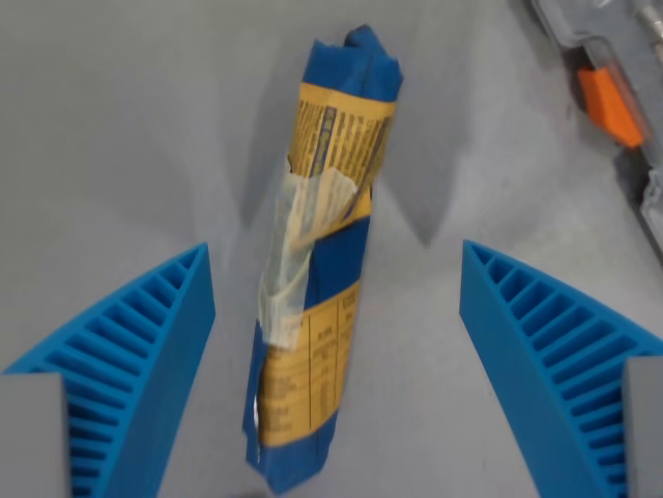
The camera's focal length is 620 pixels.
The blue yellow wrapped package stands 0.038m high.
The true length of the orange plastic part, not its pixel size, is 0.027m.
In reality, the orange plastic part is 0.011m wide.
